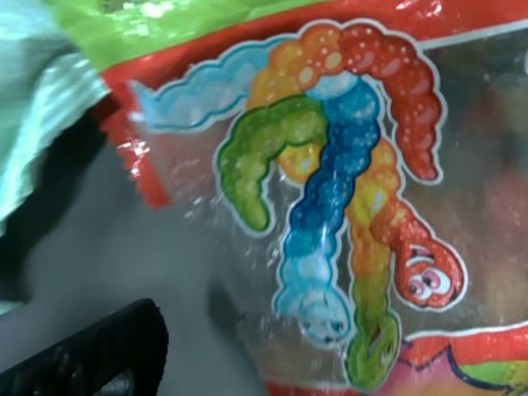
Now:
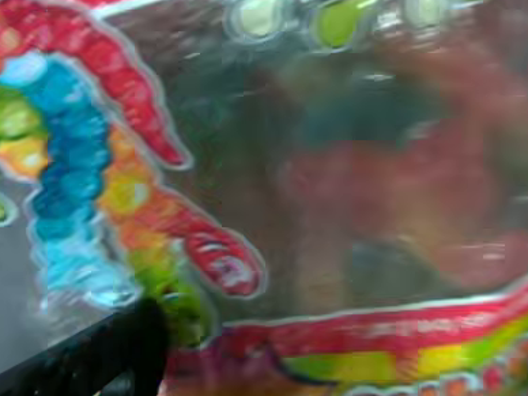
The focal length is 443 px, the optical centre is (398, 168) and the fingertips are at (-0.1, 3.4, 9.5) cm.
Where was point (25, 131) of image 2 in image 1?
[308, 138]
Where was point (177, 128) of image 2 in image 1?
[439, 149]
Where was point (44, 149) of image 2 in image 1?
[317, 155]
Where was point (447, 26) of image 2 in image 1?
out of view
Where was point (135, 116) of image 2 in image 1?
[407, 135]
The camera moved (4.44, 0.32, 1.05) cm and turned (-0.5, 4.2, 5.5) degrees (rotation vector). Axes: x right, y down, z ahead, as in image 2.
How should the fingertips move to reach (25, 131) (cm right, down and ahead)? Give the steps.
Same point in image 1: (308, 138)
Lens distortion: small
With the camera's turn undone = (308, 138) rotated by (0.5, -4.2, -5.5) degrees = (271, 144)
Parallax in x = 271 - 25 = 246 px
Pixels from centre = 271 - 398 = -127 px
Depth = (focal length * move right - pixels from centre * move ahead) / parallax = (443 * 4.44 - (-127) * 1.05) / 246 = (1966.92 - (-133.35)) / 246 = 2100.27 / 246 = 8.5 cm
Right of the camera = (x - centre x) * depth / focal length = (25 - 398) * 8.5 / 443 = -7.2 cm
Down from the camera = (y - centre y) * depth / focal length = (131 - 168) * 8.5 / 443 = -0.7 cm
From the fingertips = (right, down, depth) - fingertips = (-7.2, -0.7, 8.5) - (-0.1, 3.4, 9.5) = (-7.1, -4.1, -1.0) cm
Between the fingers? no
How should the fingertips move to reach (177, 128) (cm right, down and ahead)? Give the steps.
Same point in image 1: (439, 149)
Lens distortion: small
With the camera's turn undone = (439, 149) rotated by (0.5, -4.2, -5.5) degrees = (404, 143)
Parallax in x = 404 - 177 = 227 px
Pixels from centre = 404 - 398 = 6 px
Depth = (focal length * move right - pixels from centre * move ahead) / parallax = (443 * 4.44 - 6 * 1.05) / 227 = (1966.92 - 6.3) / 227 = 1960.62 / 227 = 8.6 cm
Right of the camera = (x - centre x) * depth / focal length = (177 - 398) * 8.6 / 443 = -4.3 cm
Down from the camera = (y - centre y) * depth / focal length = (128 - 168) * 8.6 / 443 = -0.8 cm
From the fingertips = (right, down, depth) - fingertips = (-4.3, -0.8, 8.6) - (-0.1, 3.4, 9.5) = (-4.2, -4.2, -0.9) cm
Between the fingers? no
